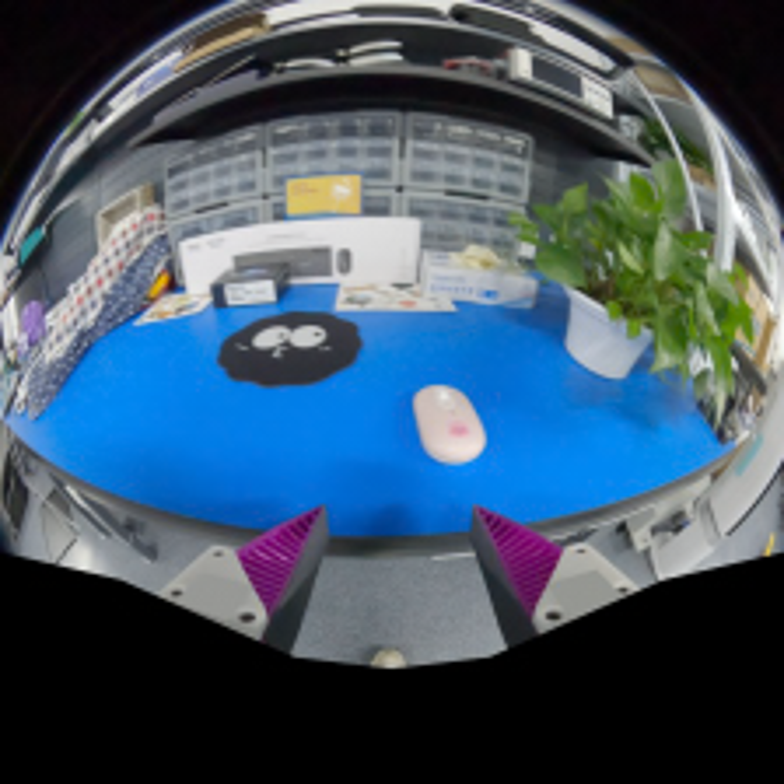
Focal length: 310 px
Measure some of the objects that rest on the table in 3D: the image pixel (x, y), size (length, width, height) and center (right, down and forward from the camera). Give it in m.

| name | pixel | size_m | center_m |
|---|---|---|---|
| pink computer mouse | [449, 428] | [0.085, 0.055, 0.032] | [0.050, 0.032, 0.284] |

